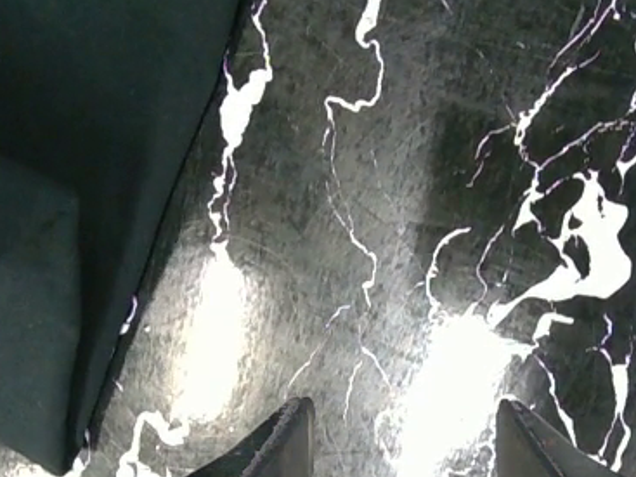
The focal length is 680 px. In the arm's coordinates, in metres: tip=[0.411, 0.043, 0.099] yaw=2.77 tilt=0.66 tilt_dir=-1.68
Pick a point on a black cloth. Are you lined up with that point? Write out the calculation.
Black cloth: at (35, 45)
Where the gripper would land if lowered straight down: (455, 323)
Error right in the image ≈ -0.148 m
Error up in the image ≈ 0.095 m
Image right, in the arm's axes = (cos(yaw), sin(yaw)) = (cos(2.77), sin(2.77)) = (-0.932, 0.363)
Image up, in the arm's axes = (-sin(yaw), cos(yaw)) = (-0.363, -0.932)
Move = error right × image right + error up × image up = -0.148 × (-0.932, 0.363) + 0.095 × (-0.363, -0.932) = (0.103, -0.142) m
Target = tip + move = (0.411, 0.043) + (0.103, -0.142) = (0.514, -0.099) m
Length of the move = √(0.103² + (-0.142)²) = 0.175 m
Lined up (within 0.02 m)? 0.175 ≥ 0.02, so no
